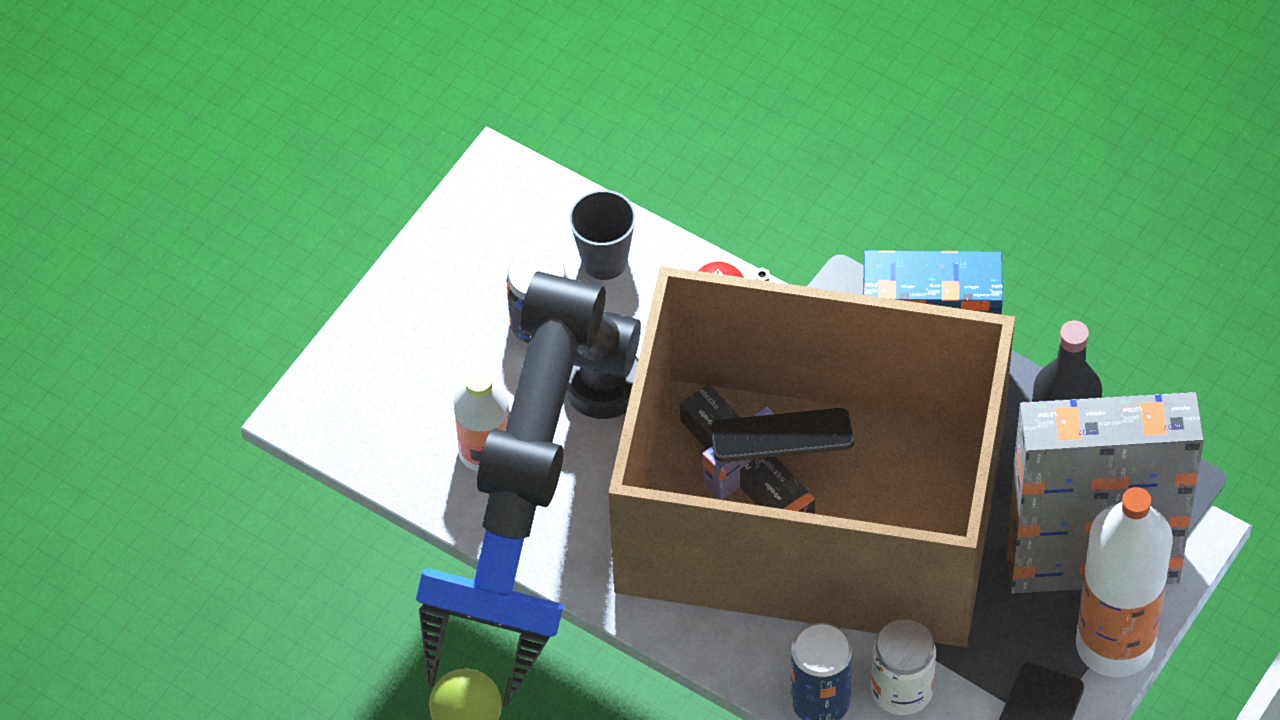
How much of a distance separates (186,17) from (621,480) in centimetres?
175.1

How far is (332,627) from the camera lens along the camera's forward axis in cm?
552.1

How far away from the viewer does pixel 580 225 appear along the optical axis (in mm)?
4949

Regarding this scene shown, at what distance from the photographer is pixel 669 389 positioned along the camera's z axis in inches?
192.03

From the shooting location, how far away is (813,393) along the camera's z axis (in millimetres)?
4851

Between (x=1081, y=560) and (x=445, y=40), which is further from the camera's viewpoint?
(x=445, y=40)

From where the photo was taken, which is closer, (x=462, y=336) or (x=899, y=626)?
(x=899, y=626)

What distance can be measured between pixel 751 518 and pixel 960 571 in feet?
0.766

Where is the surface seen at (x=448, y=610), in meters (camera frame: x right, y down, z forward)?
(-0.205, 0.269, 4.520)

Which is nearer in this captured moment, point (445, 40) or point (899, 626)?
point (899, 626)

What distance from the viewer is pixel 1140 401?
4.496 m

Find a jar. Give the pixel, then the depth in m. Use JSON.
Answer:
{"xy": [903, 667], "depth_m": 4.560}

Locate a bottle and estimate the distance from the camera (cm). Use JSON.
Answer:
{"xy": [478, 414], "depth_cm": 473.7}

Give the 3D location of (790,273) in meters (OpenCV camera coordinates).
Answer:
(0.207, -0.119, 5.805)

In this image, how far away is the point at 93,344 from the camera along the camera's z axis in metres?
5.769

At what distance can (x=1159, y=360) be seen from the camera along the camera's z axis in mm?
5715

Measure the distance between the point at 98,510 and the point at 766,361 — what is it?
1.205 meters

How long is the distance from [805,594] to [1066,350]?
400 mm

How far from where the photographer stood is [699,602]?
4718 millimetres
